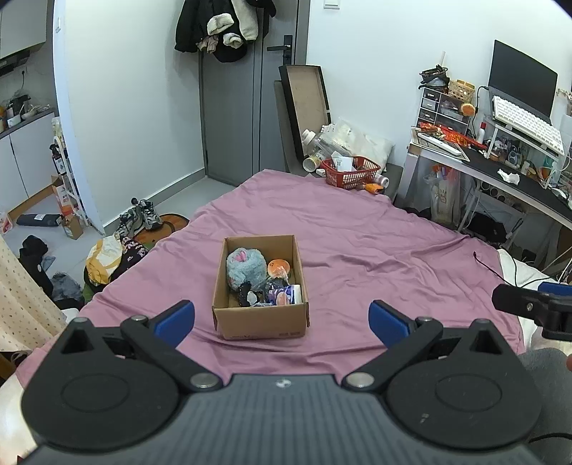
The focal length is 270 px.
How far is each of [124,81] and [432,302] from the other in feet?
5.572

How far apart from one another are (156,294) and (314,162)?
82.2cm

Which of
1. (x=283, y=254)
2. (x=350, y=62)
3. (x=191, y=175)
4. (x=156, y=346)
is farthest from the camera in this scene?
(x=191, y=175)

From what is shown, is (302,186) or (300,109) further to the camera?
(300,109)

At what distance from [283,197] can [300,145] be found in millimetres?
344

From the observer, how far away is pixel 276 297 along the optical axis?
0.472 meters

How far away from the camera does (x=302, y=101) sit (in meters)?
1.084

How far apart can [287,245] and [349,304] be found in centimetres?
18.2

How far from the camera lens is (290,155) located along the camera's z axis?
107.6cm

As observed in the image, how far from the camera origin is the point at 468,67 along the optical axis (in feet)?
2.440

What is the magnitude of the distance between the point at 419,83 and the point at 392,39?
0.242m

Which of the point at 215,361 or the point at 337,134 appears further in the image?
the point at 337,134

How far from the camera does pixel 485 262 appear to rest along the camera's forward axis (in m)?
0.632

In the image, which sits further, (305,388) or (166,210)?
(166,210)

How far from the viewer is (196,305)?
52.5 centimetres

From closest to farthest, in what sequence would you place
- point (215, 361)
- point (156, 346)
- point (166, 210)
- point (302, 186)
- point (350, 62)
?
1. point (156, 346)
2. point (215, 361)
3. point (302, 186)
4. point (350, 62)
5. point (166, 210)

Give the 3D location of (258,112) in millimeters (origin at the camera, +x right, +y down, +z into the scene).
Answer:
(-146, -762, 1483)

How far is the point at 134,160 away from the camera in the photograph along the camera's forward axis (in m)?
1.389

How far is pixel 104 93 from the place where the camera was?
104.6 cm

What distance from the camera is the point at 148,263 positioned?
60.7cm

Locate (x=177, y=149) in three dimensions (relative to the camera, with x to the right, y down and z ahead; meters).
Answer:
(-0.719, -0.611, 1.660)

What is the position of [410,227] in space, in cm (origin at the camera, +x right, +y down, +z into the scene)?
(39.1, -3.2, 74.5)

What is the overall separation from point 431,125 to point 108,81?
1593 mm
